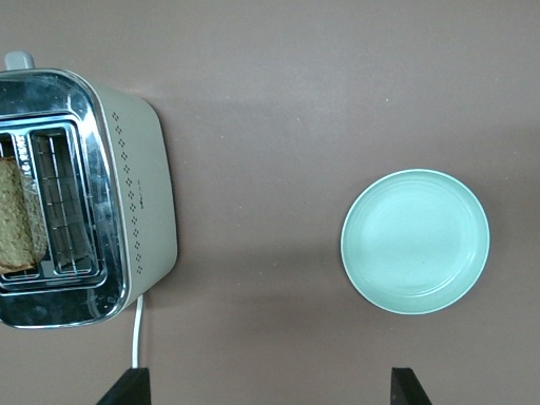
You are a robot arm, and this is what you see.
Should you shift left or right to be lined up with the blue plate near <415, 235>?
right
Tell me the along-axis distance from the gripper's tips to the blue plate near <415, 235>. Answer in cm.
40
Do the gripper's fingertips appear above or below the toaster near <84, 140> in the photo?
below
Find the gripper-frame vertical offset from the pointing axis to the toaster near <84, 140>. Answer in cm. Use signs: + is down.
-12
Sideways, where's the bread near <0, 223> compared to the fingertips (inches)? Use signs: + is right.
-10
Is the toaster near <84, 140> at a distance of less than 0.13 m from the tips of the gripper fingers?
no
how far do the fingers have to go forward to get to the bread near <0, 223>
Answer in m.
0.21
